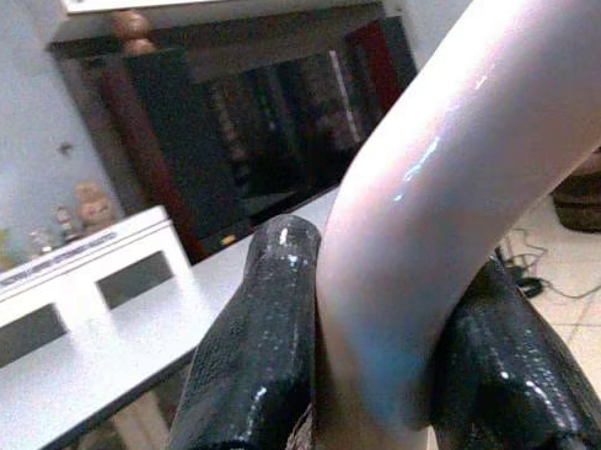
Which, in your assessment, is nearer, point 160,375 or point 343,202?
point 343,202

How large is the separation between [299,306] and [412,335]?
1.5 centimetres

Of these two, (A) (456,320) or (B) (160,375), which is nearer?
(A) (456,320)

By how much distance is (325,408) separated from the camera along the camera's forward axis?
0.072 metres

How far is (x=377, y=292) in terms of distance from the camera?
64 millimetres

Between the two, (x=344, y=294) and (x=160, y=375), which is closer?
(x=344, y=294)

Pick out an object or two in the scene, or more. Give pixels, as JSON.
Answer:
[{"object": "pale dustpan handle", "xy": [475, 165]}]

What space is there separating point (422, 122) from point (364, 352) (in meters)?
0.031

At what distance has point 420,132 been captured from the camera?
6.0cm

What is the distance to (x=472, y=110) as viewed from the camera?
0.058m

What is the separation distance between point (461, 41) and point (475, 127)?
0.012m

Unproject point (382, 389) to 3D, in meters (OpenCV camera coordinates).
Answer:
(0.012, 0.023, 0.069)

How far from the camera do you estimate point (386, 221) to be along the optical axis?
62 mm

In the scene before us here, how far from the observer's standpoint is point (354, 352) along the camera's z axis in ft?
0.222

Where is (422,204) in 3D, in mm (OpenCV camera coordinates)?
(15, -2, 60)

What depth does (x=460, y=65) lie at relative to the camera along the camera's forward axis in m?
0.060

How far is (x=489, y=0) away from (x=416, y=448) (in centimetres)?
6.6

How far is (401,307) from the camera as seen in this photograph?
0.064m
